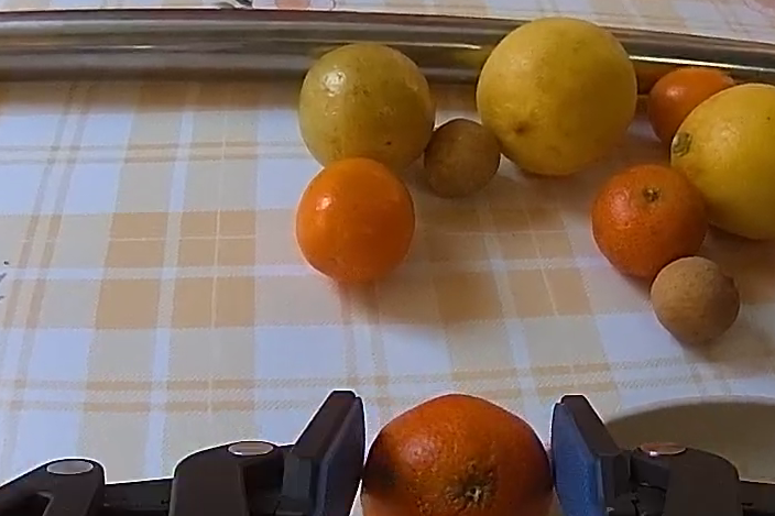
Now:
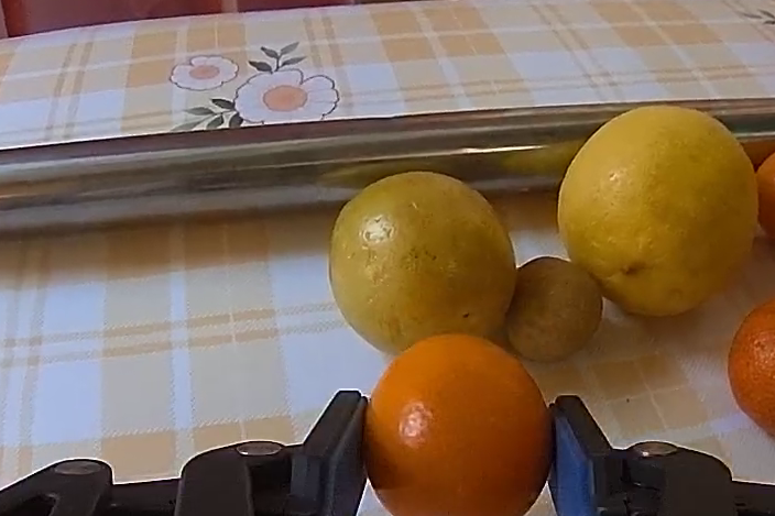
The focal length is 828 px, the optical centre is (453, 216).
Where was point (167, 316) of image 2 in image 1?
[177, 139]
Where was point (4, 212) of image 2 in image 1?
[64, 56]
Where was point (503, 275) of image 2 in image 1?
[423, 122]
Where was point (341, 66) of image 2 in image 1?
out of view
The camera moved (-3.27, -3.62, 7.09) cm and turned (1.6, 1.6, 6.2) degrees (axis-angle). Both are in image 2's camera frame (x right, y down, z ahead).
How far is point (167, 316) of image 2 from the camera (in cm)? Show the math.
Same point in image 1: (177, 139)
Lens distortion: too large to triangulate
Depth: about 21.8 cm
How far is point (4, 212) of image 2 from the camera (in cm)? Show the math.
Same point in image 1: (64, 56)
Lens distortion: too large to triangulate
Depth: about 22.1 cm
